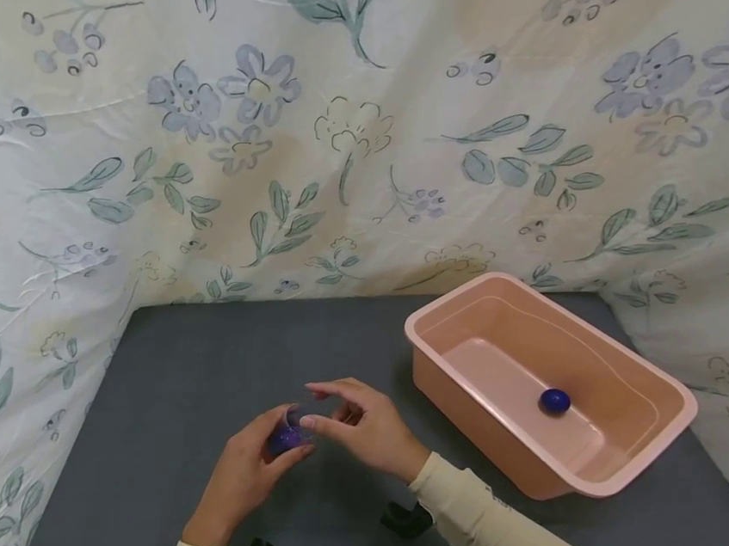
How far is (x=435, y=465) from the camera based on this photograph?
0.426m

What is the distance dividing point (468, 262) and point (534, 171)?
0.225 meters

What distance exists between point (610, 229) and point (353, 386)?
572 millimetres

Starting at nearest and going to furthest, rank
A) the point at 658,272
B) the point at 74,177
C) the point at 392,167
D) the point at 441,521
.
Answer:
the point at 441,521 → the point at 74,177 → the point at 392,167 → the point at 658,272

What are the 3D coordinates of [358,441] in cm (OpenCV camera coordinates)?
(-0.7, 20.1, 43.5)

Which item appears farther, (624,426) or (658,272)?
(658,272)

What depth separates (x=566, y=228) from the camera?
751mm

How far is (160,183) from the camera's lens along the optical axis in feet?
1.982

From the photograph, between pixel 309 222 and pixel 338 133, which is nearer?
pixel 338 133

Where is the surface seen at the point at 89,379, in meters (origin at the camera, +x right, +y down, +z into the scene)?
(-0.497, 0.215, 0.679)

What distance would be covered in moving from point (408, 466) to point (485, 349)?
15.97 inches

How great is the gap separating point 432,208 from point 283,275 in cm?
32.1

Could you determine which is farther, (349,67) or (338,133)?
(338,133)

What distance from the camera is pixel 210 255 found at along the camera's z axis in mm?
739

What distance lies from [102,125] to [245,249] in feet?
1.037

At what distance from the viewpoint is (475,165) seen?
0.632 meters

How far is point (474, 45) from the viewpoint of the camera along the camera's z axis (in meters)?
0.500

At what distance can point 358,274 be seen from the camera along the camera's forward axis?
814mm

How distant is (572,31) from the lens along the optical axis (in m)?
0.498

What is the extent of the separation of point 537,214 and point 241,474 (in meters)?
0.627

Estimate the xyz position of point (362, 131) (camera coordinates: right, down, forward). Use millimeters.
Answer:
(-3, -210, 543)

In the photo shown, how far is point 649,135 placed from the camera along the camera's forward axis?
620 millimetres

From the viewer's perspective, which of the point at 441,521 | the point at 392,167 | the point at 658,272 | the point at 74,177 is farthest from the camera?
the point at 658,272
